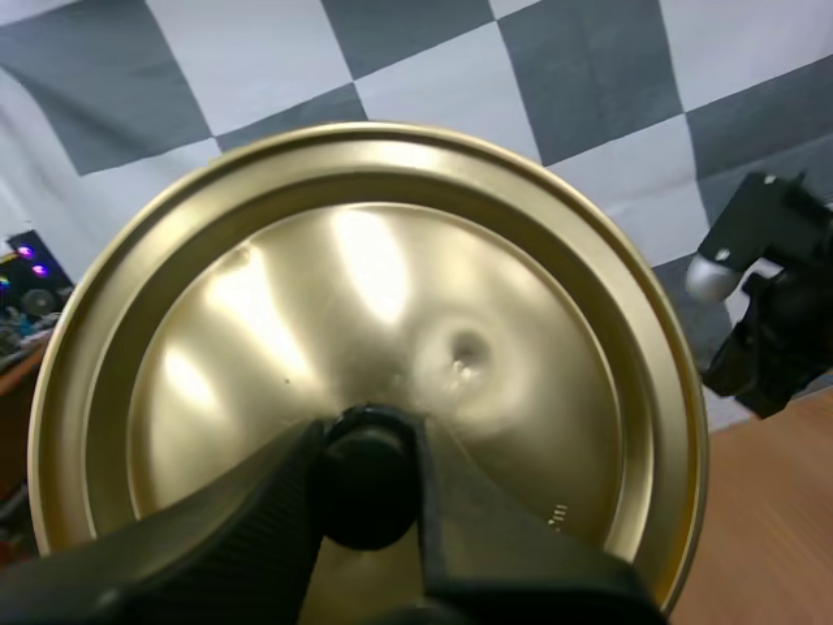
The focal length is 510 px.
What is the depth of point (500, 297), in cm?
15.3
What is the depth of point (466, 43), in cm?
51.8
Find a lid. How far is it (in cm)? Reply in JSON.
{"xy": [342, 266], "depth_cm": 15.3}
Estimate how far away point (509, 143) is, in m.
0.550
